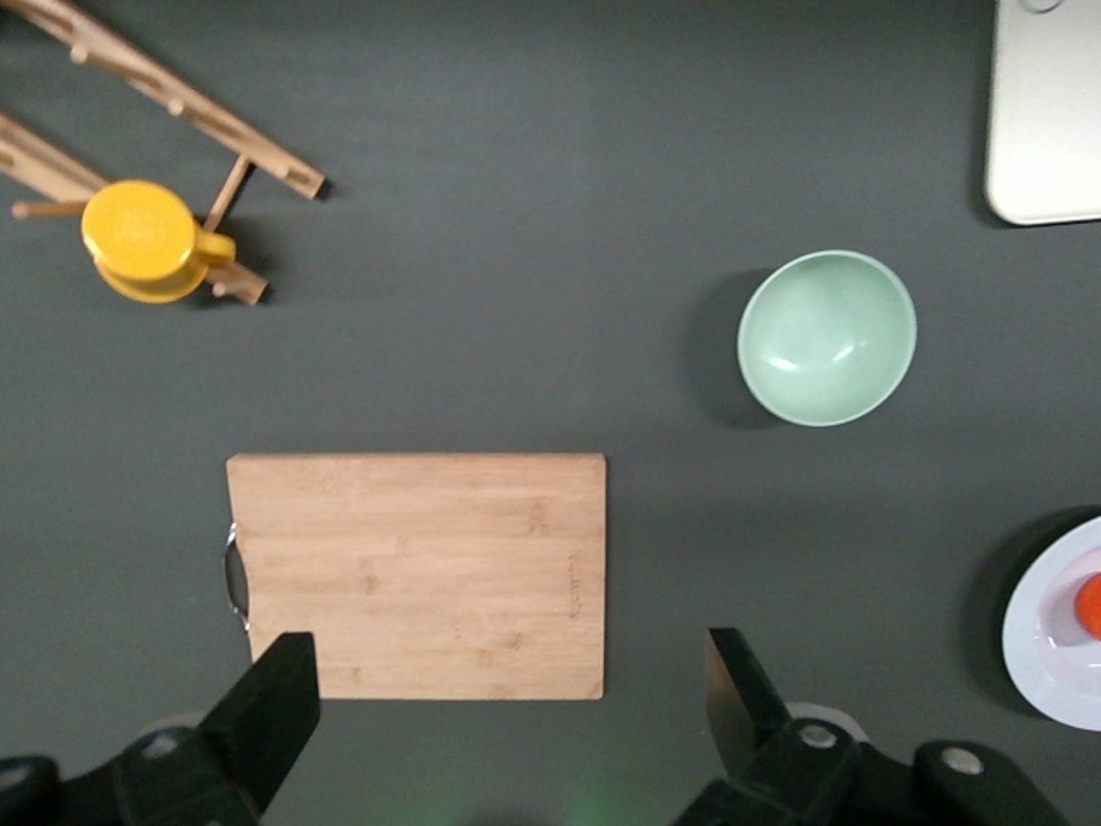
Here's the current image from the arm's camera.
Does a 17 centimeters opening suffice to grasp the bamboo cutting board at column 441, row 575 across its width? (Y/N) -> N.
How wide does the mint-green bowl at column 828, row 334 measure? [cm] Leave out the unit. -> 13.2
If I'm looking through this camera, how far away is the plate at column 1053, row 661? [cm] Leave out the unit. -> 60.9
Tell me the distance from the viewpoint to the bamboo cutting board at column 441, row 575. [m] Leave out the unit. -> 0.601
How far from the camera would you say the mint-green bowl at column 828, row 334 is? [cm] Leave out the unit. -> 55.2
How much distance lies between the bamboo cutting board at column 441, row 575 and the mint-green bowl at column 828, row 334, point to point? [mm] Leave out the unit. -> 395
